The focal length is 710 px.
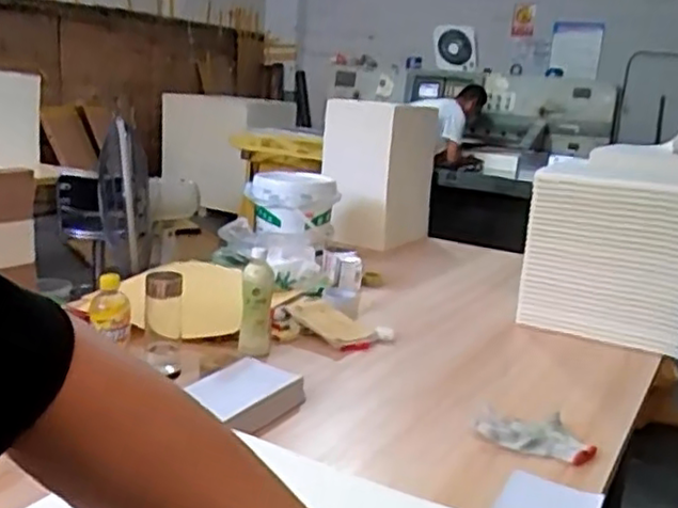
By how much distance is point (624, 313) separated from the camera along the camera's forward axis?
1.609m

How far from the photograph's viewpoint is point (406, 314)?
5.960 ft

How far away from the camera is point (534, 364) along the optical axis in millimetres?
1498

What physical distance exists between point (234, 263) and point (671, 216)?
3.606 feet

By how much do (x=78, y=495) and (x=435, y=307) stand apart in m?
1.598

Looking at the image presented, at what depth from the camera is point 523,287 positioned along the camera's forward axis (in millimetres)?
1721

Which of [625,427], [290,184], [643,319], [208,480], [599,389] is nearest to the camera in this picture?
[208,480]

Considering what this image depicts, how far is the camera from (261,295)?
1.393 meters

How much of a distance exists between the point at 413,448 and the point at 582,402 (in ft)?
1.315

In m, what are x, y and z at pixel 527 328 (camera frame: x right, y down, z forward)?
(0.453, 0.179, 1.689)

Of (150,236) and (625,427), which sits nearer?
(625,427)

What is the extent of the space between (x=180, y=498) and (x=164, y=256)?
1.864m

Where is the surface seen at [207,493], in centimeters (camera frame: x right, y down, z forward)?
(-6.4, 11.7, 34.6)

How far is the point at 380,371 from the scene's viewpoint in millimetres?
1411

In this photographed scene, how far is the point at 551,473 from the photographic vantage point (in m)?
1.057

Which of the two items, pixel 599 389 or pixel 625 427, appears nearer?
pixel 625 427

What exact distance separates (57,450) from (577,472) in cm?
89.5

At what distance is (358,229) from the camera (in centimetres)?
227.9

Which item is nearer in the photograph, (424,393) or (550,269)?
(424,393)

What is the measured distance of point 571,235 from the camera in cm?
163.1

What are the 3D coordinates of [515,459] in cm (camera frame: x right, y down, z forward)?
(26.9, 31.4, 107.9)

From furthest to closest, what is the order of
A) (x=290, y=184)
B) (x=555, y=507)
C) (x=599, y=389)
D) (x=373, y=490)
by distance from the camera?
1. (x=290, y=184)
2. (x=599, y=389)
3. (x=555, y=507)
4. (x=373, y=490)

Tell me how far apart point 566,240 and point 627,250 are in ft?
0.443
